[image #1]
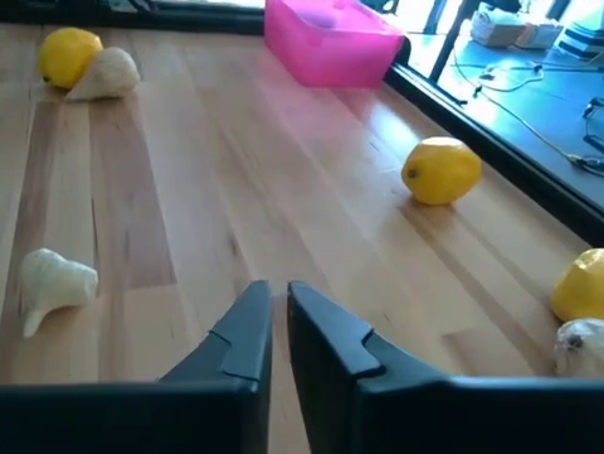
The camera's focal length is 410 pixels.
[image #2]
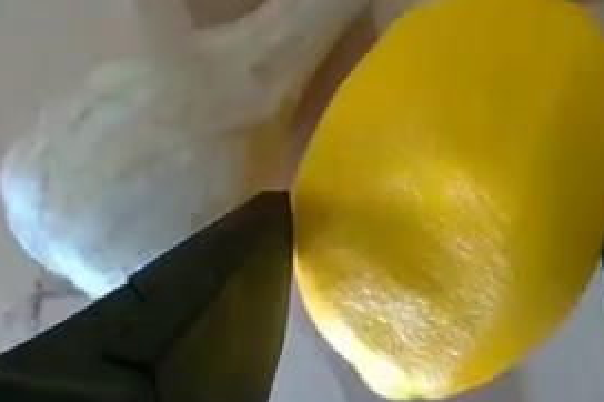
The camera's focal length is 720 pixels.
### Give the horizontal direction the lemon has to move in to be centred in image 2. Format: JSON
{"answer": "left"}

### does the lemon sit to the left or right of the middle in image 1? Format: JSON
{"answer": "right"}

